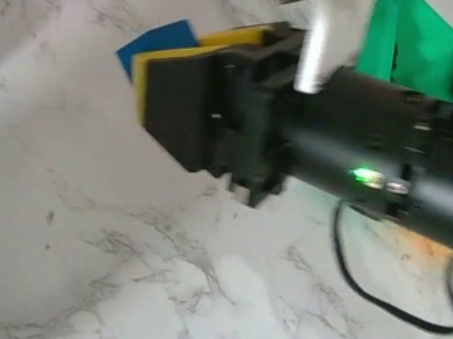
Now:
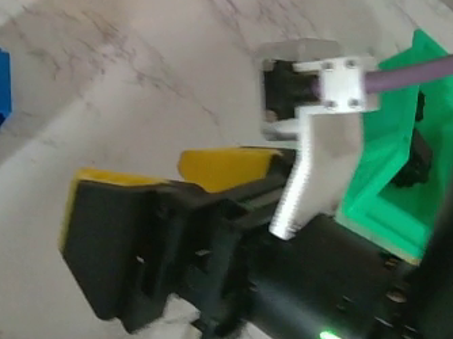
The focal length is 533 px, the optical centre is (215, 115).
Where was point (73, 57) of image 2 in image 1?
out of view
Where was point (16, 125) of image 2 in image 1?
out of view
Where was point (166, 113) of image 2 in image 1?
hidden
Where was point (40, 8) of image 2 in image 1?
out of view
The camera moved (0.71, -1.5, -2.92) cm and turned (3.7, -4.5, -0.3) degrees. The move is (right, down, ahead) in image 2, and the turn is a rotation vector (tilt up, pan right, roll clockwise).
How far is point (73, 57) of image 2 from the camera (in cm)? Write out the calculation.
Match in image 1: out of view, so can't triangulate
Depth ≈ 37.2 cm
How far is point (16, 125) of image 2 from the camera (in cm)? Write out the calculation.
Match in image 1: out of view, so can't triangulate
Depth ≈ 33.4 cm
